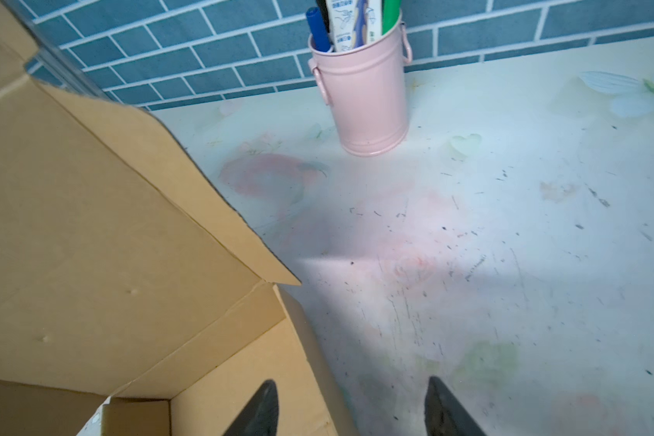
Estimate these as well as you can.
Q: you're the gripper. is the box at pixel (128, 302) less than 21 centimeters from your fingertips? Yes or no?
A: Yes
